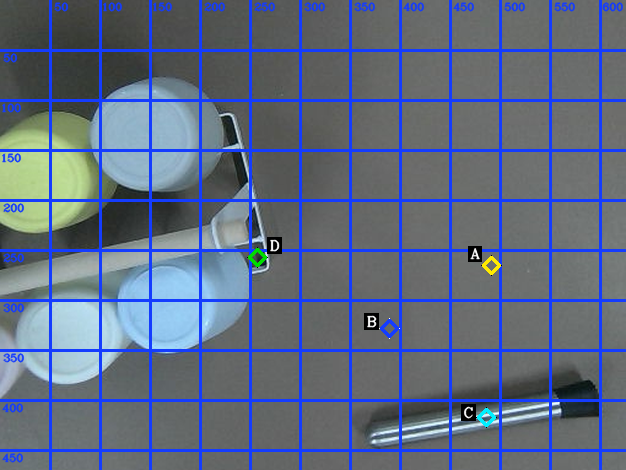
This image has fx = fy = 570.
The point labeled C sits 19.9 inches from the camera.
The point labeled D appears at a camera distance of 19.2 inches.
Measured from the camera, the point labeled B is 19.9 inches away.
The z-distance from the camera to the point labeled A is 19.4 inches.
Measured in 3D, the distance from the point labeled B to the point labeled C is 4.6 inches.
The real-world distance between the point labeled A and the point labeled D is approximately 8.0 inches.
